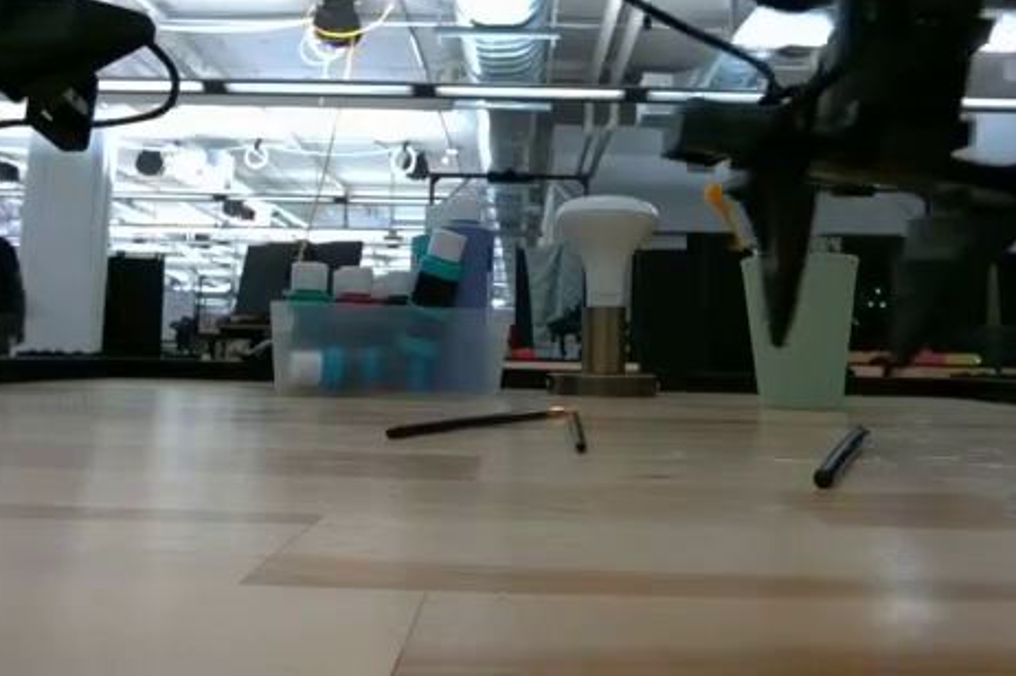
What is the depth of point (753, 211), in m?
0.326
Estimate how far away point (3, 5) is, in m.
0.360
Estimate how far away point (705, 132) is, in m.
0.285
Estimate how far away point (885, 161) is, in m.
0.296
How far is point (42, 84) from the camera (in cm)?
38.1
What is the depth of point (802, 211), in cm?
29.0
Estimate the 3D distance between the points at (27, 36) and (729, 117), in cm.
33.8
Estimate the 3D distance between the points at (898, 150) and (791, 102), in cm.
5.4
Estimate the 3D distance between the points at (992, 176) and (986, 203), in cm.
1.8
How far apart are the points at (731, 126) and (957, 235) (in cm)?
10.8
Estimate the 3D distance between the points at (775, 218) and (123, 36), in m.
0.334
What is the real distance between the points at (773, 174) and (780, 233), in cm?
2.5
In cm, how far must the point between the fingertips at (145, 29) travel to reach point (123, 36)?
1.3
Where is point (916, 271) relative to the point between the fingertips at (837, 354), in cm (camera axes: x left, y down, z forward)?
-3.7, -3.7, 0.2
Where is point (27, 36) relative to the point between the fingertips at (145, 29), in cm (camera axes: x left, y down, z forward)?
4.6, 1.2, -2.5
